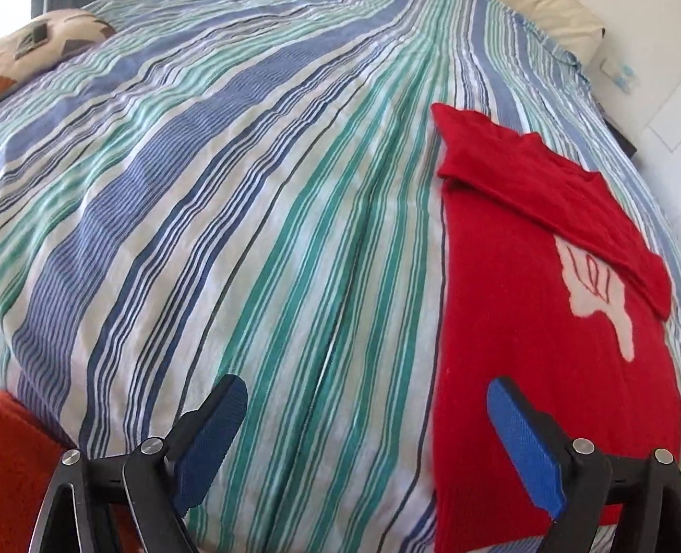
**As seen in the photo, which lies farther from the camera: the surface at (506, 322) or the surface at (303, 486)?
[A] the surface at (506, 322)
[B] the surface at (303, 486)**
[A]

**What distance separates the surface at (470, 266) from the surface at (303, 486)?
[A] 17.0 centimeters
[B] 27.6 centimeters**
[A]

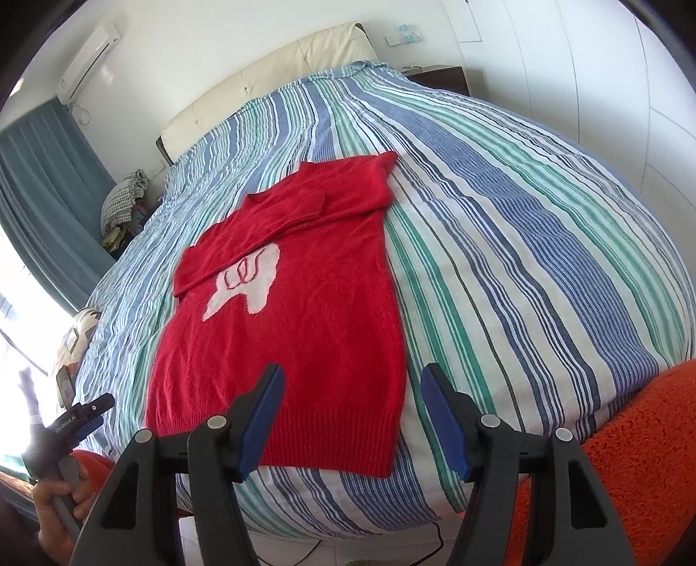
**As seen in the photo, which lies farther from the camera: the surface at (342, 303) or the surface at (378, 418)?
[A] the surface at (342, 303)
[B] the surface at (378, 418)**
[A]

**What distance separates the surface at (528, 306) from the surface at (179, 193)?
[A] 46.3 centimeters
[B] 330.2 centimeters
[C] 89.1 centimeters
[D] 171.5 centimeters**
[D]

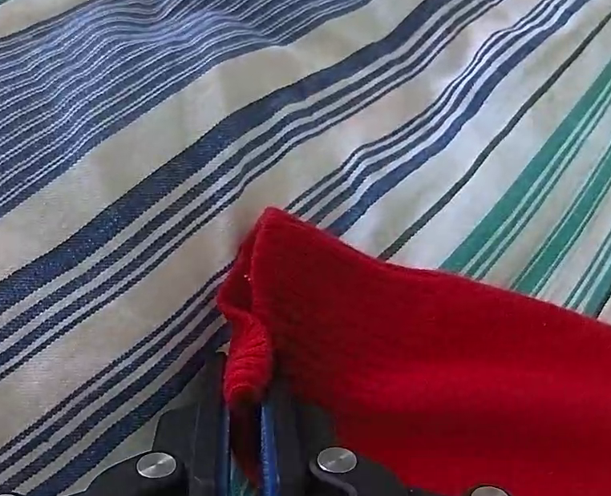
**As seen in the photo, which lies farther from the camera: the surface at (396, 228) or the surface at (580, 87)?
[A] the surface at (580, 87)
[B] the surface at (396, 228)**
[A]

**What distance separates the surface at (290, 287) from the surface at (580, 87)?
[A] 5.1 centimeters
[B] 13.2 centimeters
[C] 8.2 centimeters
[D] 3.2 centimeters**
[B]

